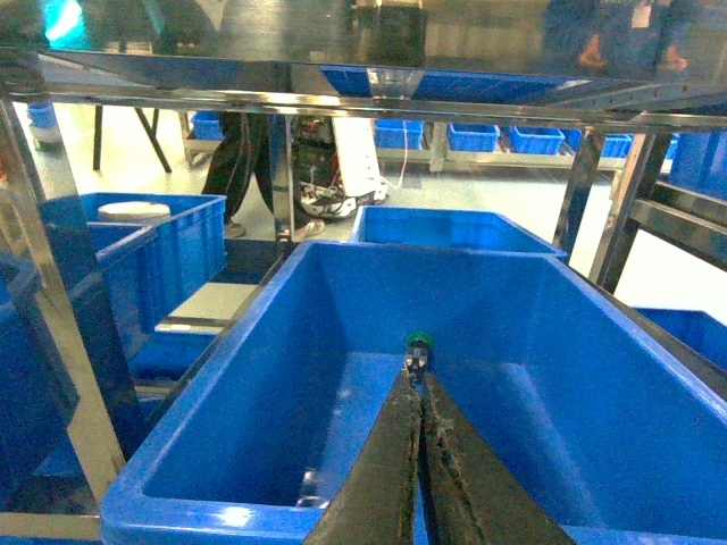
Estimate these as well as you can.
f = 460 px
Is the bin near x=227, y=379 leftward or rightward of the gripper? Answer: Left
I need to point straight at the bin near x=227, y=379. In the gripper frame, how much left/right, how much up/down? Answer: 11.2 cm left, 14.7 cm down
